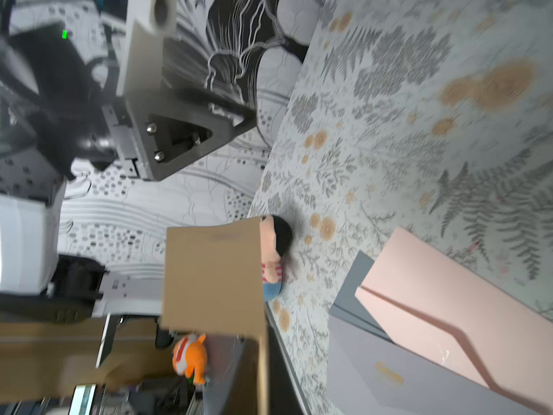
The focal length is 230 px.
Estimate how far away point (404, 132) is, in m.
0.317
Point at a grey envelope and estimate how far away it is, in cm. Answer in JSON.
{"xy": [382, 381], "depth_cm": 26.5}
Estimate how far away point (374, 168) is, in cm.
35.0
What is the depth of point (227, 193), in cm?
79.0
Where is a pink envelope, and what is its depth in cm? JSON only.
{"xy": [444, 314], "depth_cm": 23.6}
